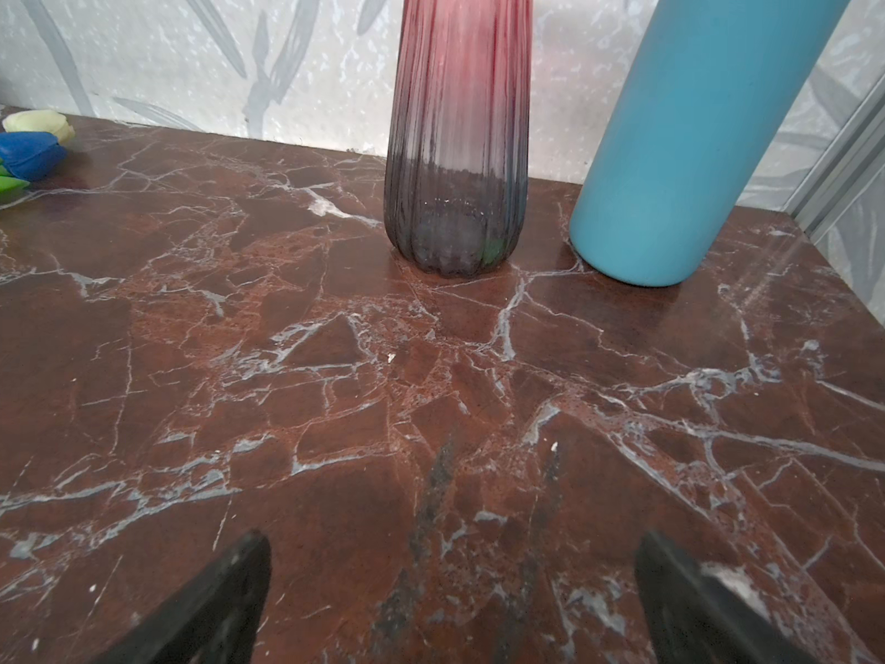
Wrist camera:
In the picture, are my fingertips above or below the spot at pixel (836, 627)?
The fingertips appear above the spot at pixel (836, 627) in the picture.
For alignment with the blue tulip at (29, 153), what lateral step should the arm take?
My estimate is 336 mm left.
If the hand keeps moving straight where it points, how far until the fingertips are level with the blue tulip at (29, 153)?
274 mm from the fingertips.
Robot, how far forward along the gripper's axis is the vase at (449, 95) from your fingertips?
Around 186 mm forward.
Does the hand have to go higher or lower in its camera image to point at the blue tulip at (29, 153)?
I'd say up.
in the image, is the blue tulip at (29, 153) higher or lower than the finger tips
The blue tulip at (29, 153) is higher in the image.
